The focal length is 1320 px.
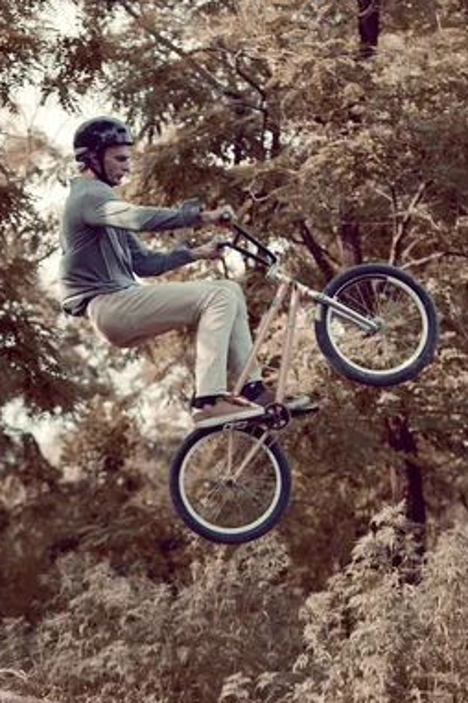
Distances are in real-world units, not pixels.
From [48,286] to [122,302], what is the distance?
40.4 feet

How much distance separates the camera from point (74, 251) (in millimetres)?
6223

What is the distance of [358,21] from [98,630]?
6.87 metres

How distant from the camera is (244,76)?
41.1 feet

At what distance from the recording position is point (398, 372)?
616 centimetres

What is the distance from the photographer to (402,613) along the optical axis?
35.5ft

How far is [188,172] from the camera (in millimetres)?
13420

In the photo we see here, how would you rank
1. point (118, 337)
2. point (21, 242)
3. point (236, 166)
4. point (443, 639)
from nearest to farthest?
point (118, 337)
point (443, 639)
point (236, 166)
point (21, 242)

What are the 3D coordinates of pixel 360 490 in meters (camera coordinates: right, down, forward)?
(1.55, 1.71, 16.18)

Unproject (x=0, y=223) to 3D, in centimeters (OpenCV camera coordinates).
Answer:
(-183, -101, 1034)

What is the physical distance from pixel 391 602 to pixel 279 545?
1821mm

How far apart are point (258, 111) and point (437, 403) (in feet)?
11.6

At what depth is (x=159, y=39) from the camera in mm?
13458

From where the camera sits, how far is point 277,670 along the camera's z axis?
11955 millimetres

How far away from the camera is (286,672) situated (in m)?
11.7

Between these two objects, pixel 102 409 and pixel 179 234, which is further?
pixel 102 409

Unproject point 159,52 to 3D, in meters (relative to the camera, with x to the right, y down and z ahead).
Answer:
(-0.79, -3.16, 13.88)

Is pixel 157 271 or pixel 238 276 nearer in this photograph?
pixel 157 271

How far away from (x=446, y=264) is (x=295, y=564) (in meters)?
4.44

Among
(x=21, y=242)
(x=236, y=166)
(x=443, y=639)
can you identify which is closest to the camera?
(x=443, y=639)

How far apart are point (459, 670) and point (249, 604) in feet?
7.38

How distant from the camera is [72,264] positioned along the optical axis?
20.5ft

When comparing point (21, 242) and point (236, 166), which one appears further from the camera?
point (21, 242)
